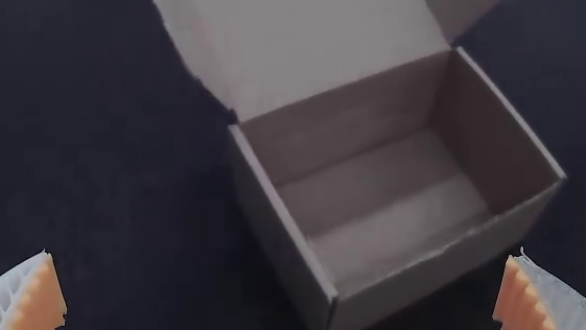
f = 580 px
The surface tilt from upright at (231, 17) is 66 deg.
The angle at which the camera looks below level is 55 deg.
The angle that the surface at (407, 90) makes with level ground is 89 deg.
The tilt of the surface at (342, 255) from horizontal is 1 deg.
